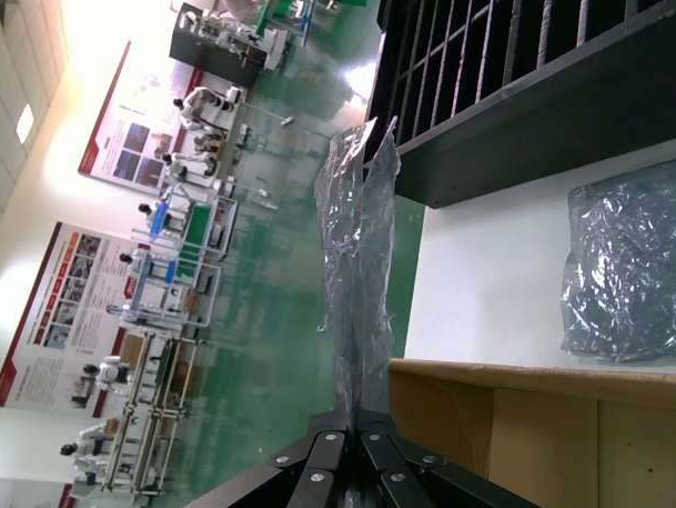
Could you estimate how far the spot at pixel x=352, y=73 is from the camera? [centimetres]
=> 361.2 centimetres
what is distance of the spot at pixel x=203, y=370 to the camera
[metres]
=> 5.663 metres
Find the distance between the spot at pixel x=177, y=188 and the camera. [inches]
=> 250.7 inches
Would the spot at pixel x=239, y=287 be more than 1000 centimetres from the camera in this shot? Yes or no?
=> no
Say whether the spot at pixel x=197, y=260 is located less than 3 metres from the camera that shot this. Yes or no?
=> no
